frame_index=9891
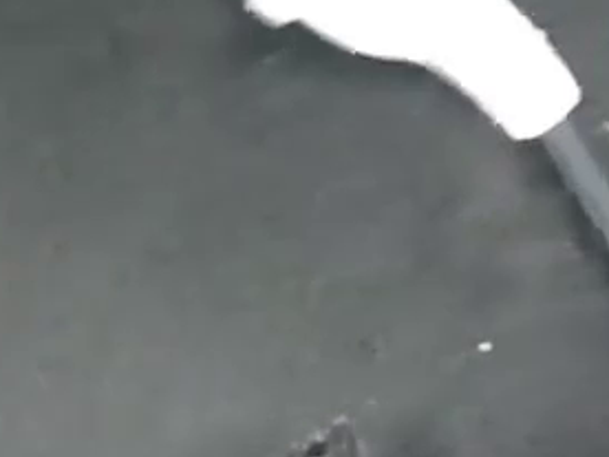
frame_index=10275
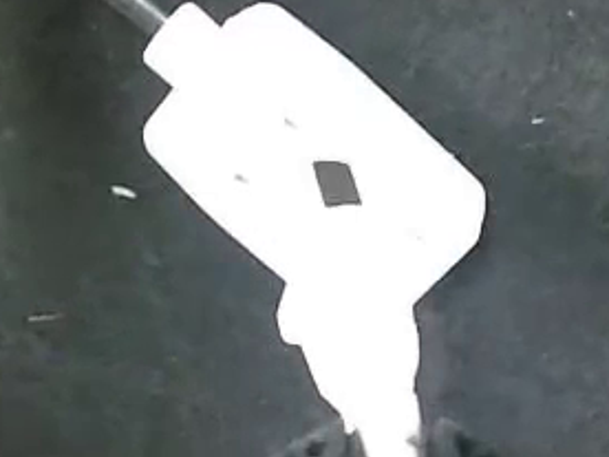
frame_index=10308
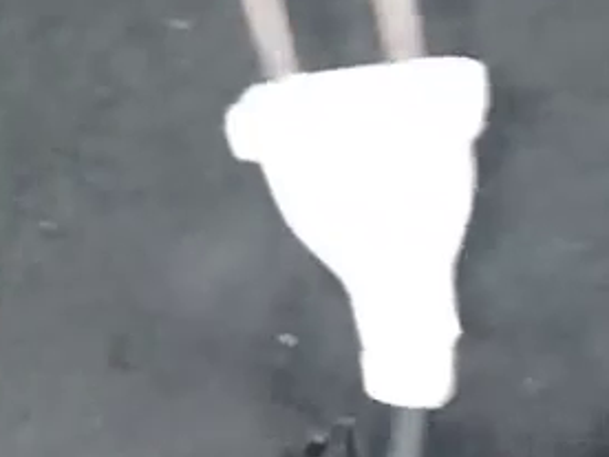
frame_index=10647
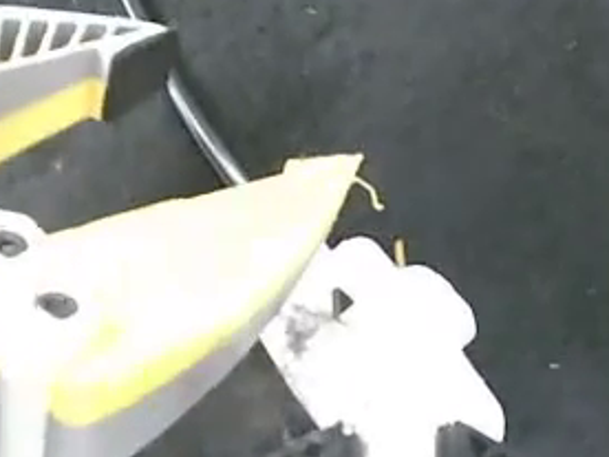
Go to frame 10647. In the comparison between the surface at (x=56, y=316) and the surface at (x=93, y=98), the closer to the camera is the surface at (x=56, y=316).
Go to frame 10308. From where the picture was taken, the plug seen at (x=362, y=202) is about 11.1 centimetres away.
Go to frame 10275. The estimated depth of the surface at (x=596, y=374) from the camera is 17.6 centimetres.
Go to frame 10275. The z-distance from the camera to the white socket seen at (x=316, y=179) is 15.8 centimetres.
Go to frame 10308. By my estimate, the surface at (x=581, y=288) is 11.5 centimetres from the camera.
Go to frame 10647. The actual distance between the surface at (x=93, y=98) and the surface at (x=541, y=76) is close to 8.5 centimetres.
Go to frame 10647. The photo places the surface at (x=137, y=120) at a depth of 20.6 centimetres.
